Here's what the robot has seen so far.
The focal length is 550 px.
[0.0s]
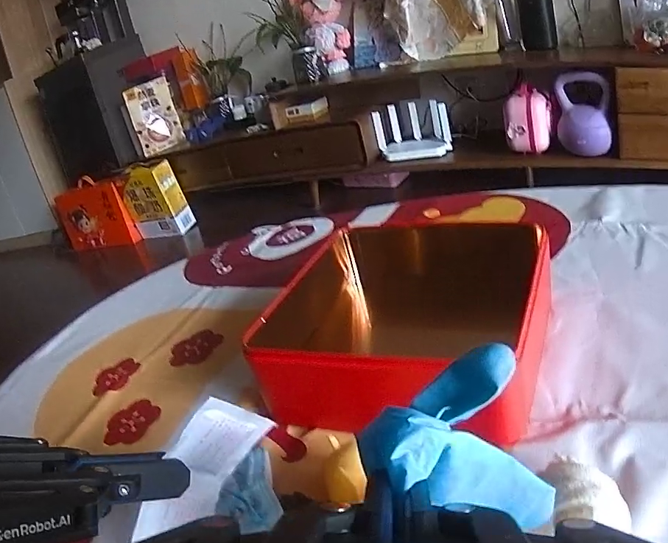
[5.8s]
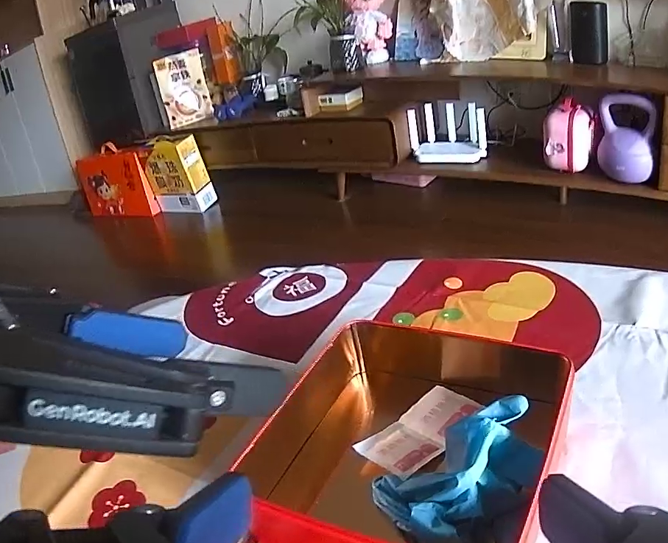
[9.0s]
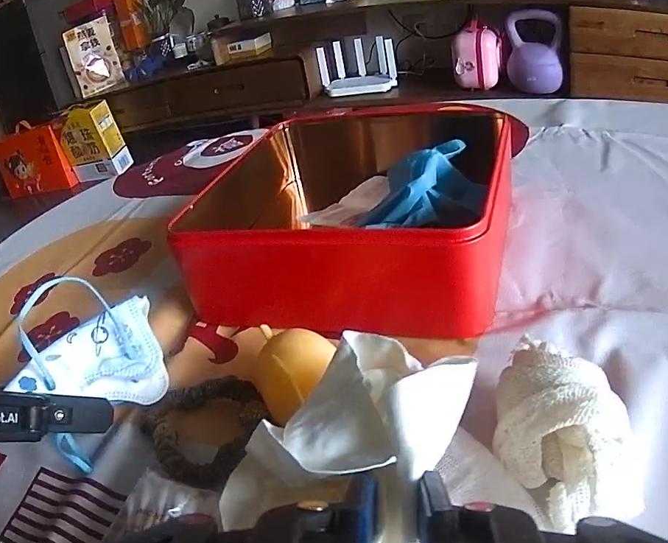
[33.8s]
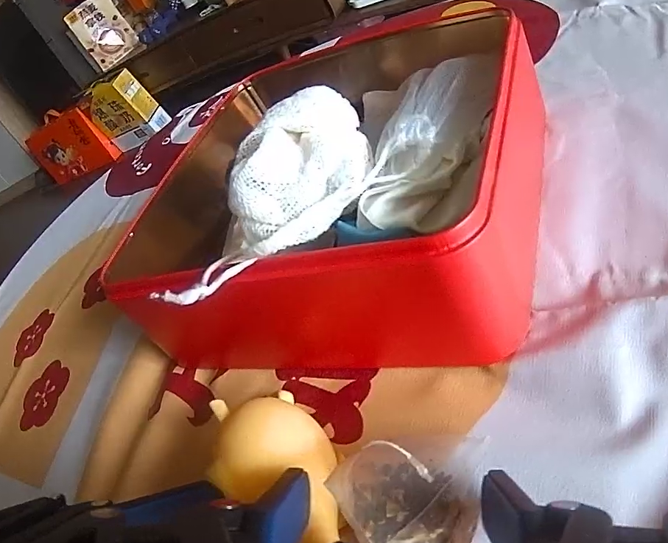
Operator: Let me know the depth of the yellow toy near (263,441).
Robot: 164 mm
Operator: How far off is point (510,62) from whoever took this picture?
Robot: 213 mm
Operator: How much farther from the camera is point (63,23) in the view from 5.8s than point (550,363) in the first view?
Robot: 2103 mm
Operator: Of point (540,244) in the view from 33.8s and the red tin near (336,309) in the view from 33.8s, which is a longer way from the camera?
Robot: point (540,244) in the view from 33.8s
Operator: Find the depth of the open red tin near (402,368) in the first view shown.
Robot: 296 mm
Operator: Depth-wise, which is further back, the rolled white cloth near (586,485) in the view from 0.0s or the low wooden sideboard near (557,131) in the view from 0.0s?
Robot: the low wooden sideboard
